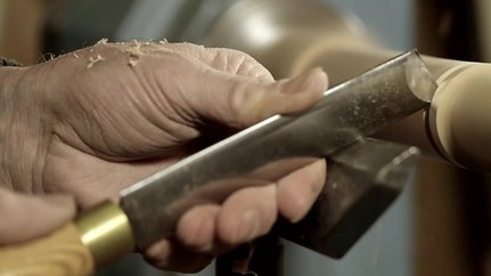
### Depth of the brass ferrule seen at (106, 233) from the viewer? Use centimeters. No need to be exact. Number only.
60

